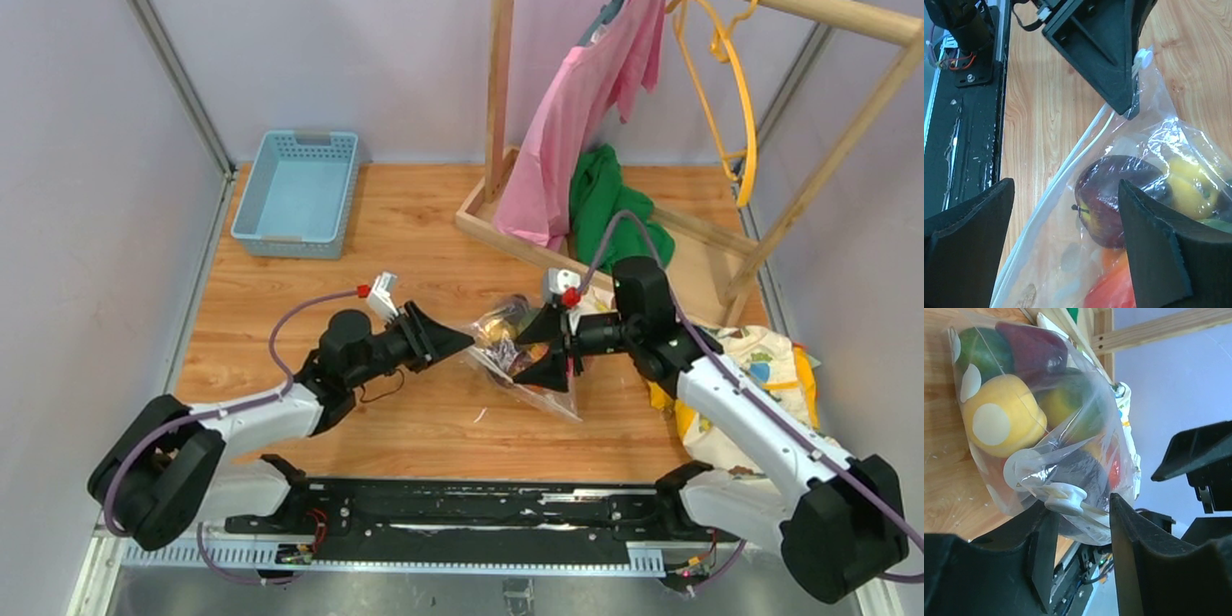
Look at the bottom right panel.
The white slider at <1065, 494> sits 12.9cm from the camera.
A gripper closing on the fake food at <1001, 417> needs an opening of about 5.5cm.
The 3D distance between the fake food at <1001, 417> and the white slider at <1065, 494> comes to 8.3cm.
